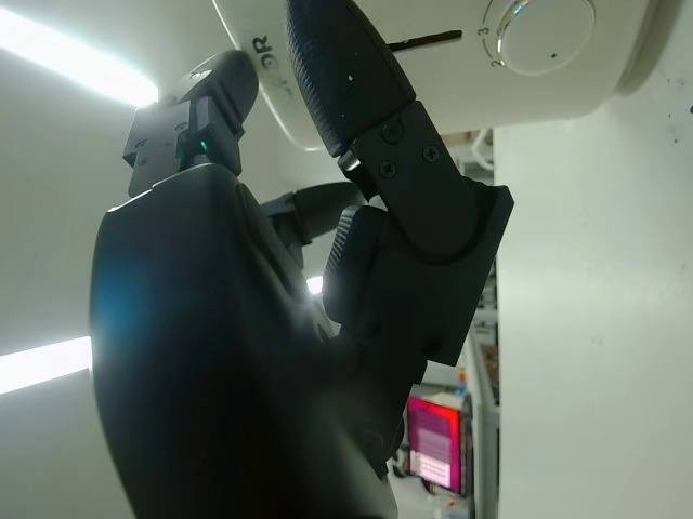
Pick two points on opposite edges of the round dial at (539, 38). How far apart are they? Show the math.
Physical size ≈ 2.9 cm
Edge pixels: (498, 38), (590, 38)
Size in the image = 590 - 498 = 92 px
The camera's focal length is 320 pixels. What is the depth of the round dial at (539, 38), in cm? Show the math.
Depth = focal length * physical size / size in the image = 320 * 2.9 / 92 = 10.1 cm
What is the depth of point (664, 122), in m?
0.12
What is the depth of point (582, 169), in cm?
20.1
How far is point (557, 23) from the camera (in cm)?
10.1
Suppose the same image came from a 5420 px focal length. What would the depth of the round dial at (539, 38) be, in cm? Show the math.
Depth = focal length * physical size / size in the image = 5420 * 2.9 / 92 = 170.8 cm
